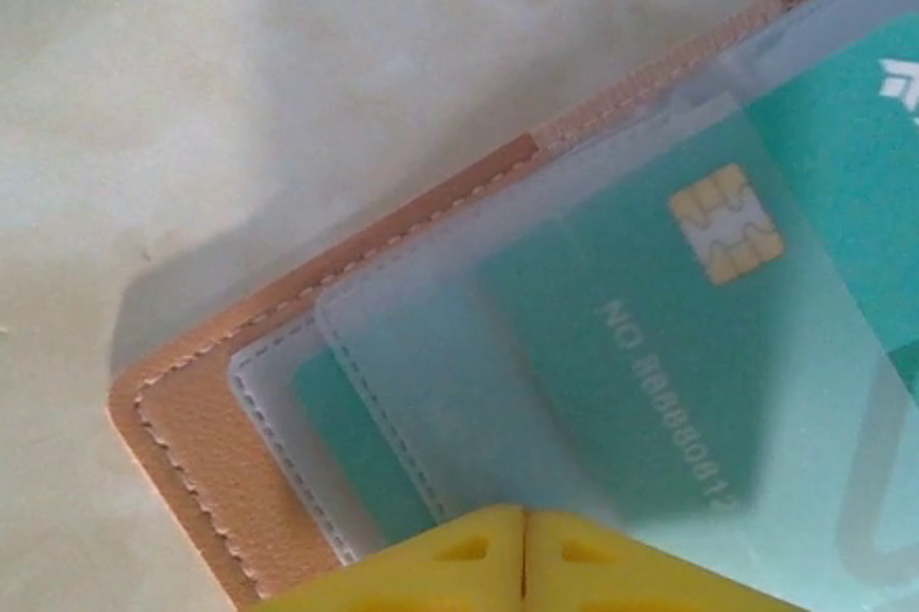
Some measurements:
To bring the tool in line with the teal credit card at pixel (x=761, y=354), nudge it right.
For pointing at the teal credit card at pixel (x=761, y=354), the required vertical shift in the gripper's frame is up.
